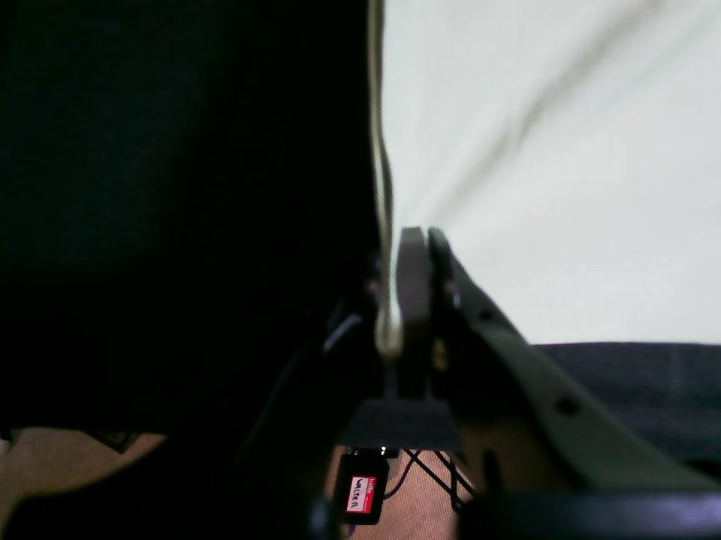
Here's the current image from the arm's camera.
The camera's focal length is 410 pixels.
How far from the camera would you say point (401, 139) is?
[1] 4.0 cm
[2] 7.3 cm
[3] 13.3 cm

[3]

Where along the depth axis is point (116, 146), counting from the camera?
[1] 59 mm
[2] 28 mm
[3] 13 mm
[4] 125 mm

[4]

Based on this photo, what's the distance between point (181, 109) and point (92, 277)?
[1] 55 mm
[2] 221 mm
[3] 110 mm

[1]

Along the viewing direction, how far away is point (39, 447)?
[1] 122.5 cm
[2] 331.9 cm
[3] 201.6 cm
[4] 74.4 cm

[4]

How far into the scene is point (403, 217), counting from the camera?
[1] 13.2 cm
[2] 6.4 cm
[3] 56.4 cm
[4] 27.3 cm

[1]

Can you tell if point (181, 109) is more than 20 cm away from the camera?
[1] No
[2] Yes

[1]

